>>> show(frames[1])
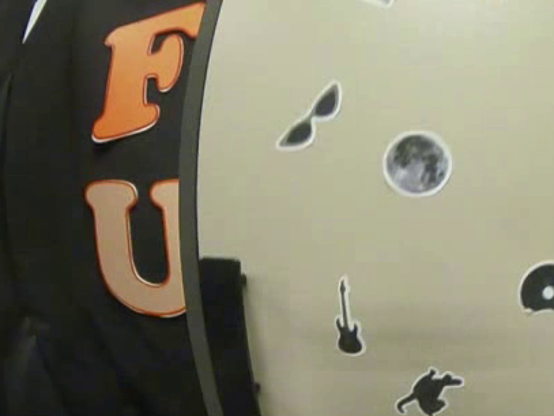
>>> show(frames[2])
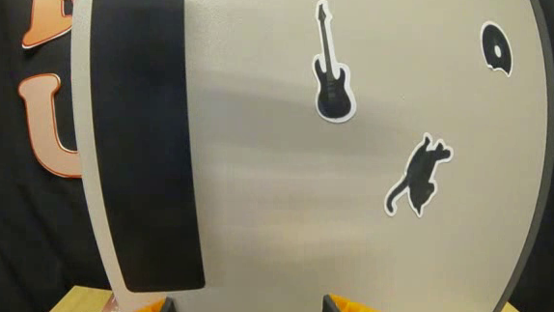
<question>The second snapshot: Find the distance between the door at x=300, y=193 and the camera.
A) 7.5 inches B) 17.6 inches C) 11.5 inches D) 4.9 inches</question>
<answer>D</answer>
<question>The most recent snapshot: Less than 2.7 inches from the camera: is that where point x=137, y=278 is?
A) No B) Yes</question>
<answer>A</answer>
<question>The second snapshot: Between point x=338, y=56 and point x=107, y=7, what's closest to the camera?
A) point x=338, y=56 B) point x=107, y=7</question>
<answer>B</answer>
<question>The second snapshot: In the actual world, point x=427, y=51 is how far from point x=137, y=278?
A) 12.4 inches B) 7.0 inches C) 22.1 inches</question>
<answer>B</answer>
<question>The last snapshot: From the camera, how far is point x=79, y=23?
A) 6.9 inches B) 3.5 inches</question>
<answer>B</answer>
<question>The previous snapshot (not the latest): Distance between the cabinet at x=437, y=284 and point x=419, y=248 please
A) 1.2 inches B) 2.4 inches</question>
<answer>A</answer>
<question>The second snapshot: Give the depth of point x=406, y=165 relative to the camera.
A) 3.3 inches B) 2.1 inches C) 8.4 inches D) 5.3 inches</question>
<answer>D</answer>
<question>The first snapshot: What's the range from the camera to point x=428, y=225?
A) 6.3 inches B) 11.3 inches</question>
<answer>B</answer>
